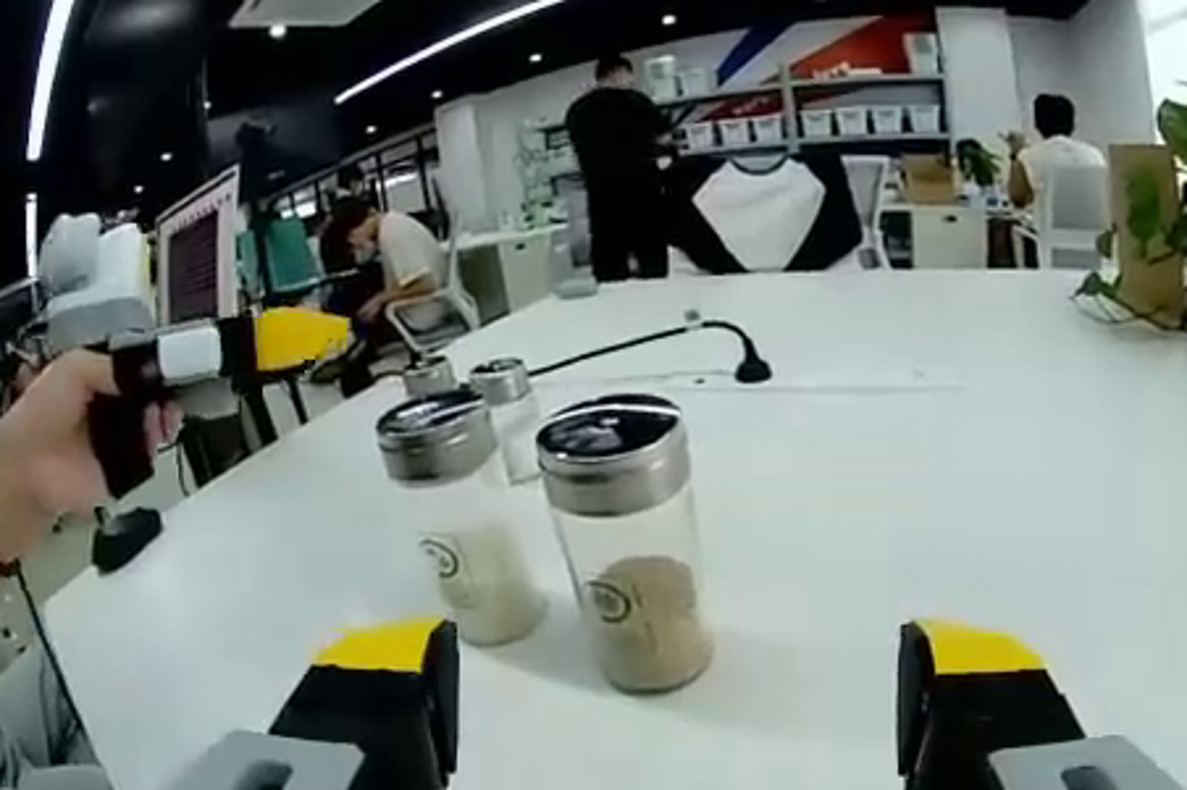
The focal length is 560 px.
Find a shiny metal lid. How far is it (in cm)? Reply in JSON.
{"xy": [610, 452], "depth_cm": 17.6}
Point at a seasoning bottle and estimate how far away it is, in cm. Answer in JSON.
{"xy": [439, 434], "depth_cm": 21.3}
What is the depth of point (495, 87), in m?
5.33
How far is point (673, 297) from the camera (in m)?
0.98
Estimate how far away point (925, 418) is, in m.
0.42
